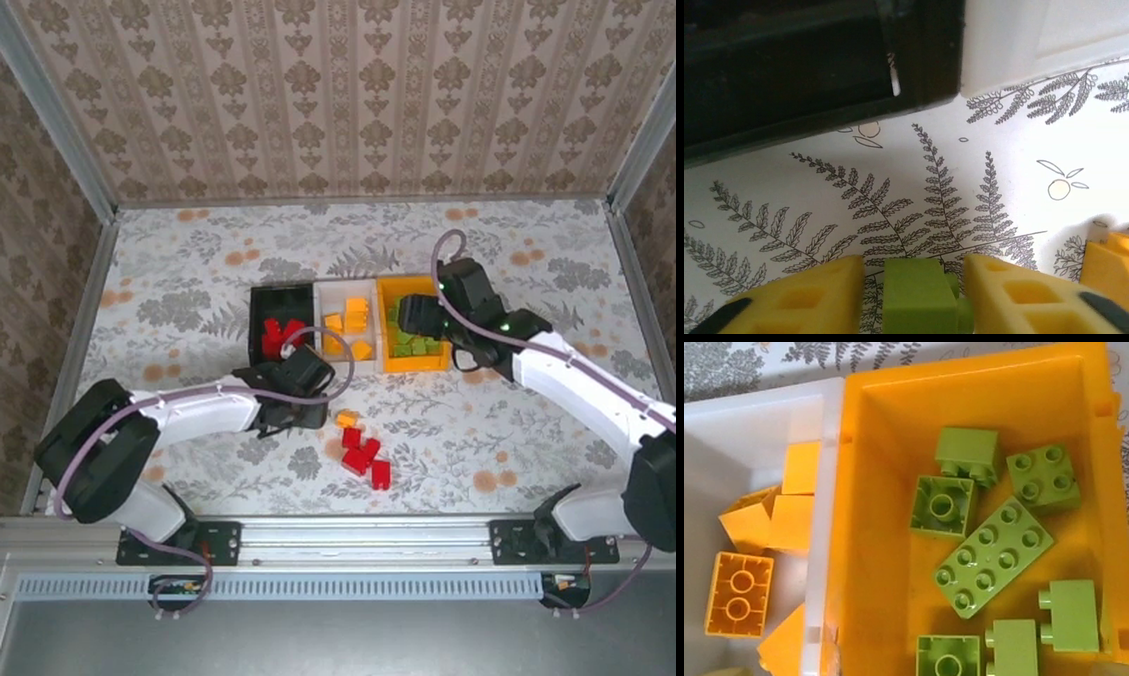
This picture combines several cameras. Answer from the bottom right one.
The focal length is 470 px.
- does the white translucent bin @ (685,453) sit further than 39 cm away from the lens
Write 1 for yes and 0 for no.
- 0
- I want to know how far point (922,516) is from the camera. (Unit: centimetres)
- 25.7 cm
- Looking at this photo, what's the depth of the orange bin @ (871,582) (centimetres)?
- 21.9 cm
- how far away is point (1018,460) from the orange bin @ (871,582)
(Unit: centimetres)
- 10.0 cm
